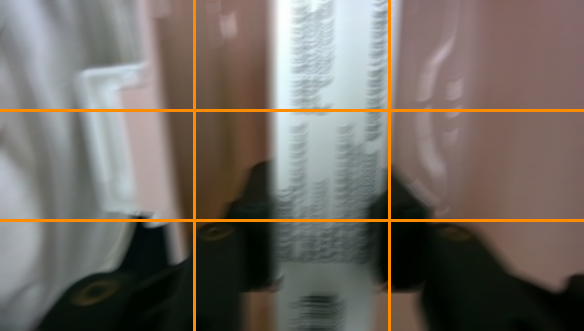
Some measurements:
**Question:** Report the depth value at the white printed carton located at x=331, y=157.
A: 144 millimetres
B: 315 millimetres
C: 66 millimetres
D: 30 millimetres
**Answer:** C

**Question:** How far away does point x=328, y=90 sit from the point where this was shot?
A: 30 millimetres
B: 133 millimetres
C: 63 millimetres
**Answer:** C

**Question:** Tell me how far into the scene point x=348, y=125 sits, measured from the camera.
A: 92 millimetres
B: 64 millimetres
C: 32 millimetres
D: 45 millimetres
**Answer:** B

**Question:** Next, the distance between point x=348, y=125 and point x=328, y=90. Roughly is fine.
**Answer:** 9 millimetres

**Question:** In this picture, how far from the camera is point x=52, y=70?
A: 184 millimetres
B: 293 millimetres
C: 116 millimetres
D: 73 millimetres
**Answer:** A

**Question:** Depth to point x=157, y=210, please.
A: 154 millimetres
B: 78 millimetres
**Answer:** B

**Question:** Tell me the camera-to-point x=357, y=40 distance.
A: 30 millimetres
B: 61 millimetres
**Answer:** B

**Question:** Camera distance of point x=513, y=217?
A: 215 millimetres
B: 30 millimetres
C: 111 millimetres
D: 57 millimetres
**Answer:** A

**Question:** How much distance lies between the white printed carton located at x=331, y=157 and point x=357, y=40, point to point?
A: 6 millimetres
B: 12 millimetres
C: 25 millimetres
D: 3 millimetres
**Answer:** C

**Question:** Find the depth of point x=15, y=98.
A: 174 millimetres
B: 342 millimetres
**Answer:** A

